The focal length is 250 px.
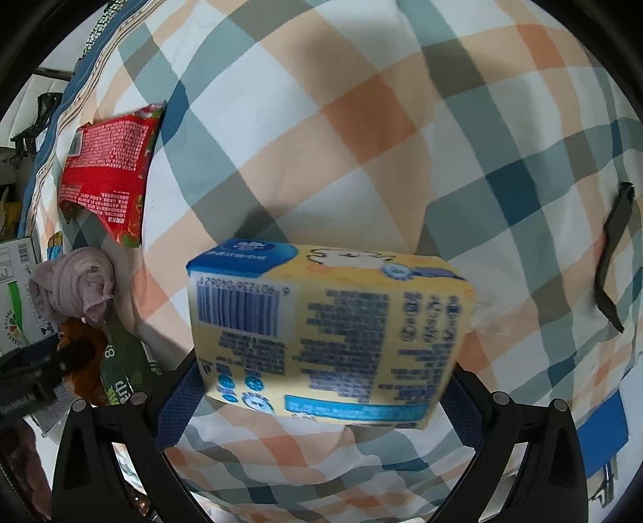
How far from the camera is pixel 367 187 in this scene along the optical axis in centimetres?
10.2

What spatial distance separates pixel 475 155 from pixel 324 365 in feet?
0.36

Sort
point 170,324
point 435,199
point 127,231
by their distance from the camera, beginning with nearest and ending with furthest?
point 435,199 < point 127,231 < point 170,324

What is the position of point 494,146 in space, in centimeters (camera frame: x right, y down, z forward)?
(8.2, -5.9, 8.4)

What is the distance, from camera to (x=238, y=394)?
0.290 ft

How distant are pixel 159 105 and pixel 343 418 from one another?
0.20m

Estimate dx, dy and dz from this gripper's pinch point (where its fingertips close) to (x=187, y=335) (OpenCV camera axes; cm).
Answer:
(-9.1, 0.6, 1.8)

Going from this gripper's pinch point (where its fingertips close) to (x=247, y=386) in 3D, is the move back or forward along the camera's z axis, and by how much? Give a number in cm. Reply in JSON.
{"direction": "back", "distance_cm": 4.3}

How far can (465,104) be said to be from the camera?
0.266 ft

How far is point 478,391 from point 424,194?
0.08 meters

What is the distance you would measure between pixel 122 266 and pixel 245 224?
4.69 inches

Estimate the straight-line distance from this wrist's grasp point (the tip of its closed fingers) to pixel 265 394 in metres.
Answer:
0.05

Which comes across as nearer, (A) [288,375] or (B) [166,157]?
(A) [288,375]

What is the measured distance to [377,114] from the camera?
0.09m

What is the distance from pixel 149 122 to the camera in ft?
0.35

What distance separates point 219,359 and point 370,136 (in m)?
0.11

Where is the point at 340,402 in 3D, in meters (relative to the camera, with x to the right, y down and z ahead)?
(0.008, 0.047, 0.082)

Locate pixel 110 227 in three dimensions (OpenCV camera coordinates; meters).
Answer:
(-0.135, -0.029, 0.116)

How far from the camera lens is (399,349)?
7.3 cm

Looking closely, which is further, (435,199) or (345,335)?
(435,199)

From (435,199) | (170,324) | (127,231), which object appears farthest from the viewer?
(170,324)

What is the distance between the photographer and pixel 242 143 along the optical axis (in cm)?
10.5

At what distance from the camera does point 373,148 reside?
97mm

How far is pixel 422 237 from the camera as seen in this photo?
10.5cm

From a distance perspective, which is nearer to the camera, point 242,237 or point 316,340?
point 316,340

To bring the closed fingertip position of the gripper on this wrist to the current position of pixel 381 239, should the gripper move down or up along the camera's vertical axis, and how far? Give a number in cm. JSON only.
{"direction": "up", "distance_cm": 5.1}

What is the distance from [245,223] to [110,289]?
0.14 meters
